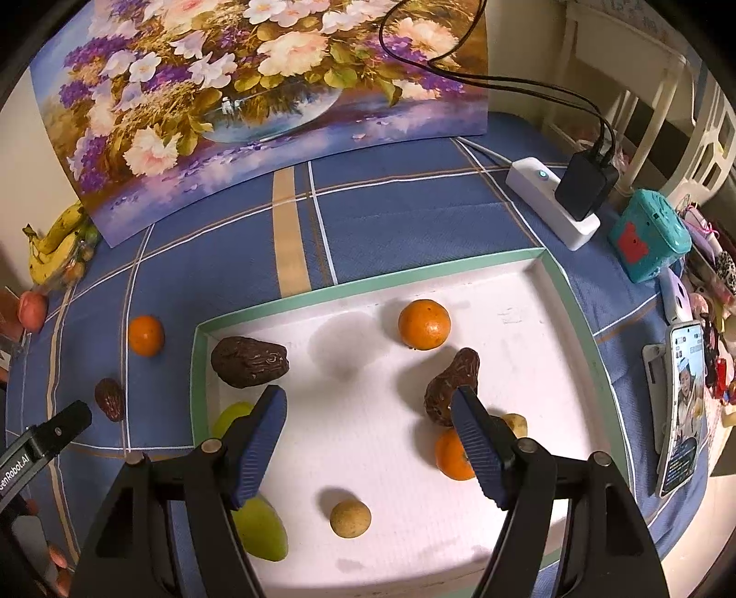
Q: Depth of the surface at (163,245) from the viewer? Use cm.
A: Close to 27.1 cm.
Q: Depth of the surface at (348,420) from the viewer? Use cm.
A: Close to 18.1 cm.
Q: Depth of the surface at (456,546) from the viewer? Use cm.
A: Close to 13.6 cm.
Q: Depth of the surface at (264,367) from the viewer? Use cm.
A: Close to 18.1 cm.
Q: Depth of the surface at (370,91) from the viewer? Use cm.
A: Close to 25.0 cm.
